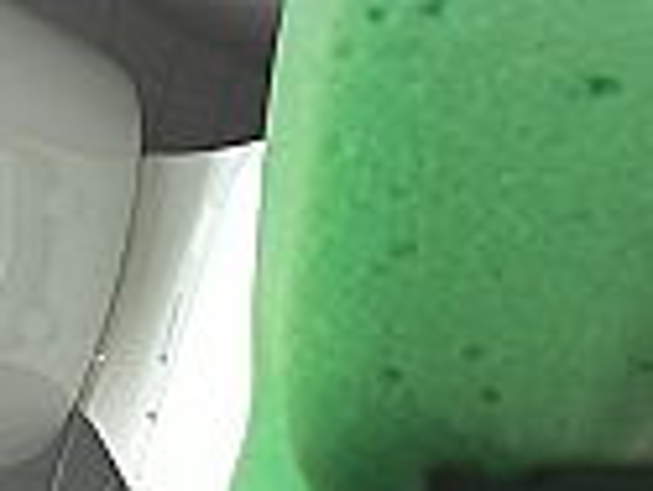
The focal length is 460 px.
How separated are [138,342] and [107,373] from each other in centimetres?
4.8

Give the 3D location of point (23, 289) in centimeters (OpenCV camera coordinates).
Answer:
(-19.4, 2.8, 28.0)

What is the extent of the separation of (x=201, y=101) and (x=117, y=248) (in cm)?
26.7

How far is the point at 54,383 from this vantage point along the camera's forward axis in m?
0.316

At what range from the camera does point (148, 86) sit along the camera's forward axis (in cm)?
47.7

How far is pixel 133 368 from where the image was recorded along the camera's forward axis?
1.033 feet

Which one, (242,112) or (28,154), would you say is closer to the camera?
(28,154)

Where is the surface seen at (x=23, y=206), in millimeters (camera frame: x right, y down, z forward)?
(-186, -24, 269)

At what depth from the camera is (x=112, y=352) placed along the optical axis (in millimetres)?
334

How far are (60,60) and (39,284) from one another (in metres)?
0.145

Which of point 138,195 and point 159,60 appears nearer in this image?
point 138,195

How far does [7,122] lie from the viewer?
0.258m

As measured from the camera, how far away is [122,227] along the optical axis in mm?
313

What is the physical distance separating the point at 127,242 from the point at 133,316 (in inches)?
2.16

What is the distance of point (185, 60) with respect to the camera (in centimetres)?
49.4

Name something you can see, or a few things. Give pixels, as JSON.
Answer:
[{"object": "sponge", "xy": [504, 237]}]

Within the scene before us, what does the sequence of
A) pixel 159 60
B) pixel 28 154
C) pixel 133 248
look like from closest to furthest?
1. pixel 28 154
2. pixel 133 248
3. pixel 159 60

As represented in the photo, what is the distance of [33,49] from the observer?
270 mm
